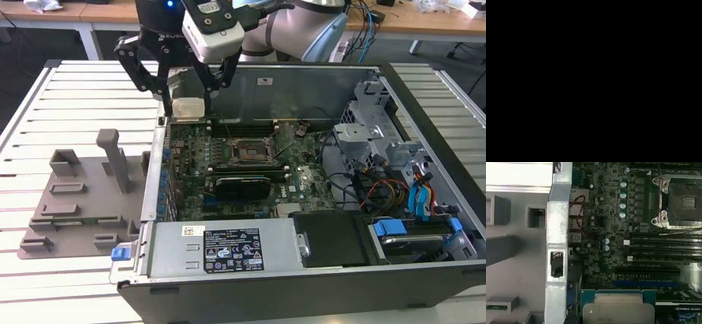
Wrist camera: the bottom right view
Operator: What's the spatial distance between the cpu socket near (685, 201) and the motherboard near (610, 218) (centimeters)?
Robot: 10.7
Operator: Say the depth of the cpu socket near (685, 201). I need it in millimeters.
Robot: 344
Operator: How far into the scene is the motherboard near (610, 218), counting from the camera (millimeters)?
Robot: 349
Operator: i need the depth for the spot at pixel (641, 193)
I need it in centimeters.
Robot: 34.0
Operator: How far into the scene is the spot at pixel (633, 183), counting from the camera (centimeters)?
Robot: 34.5
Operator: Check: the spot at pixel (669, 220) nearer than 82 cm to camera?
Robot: Yes.
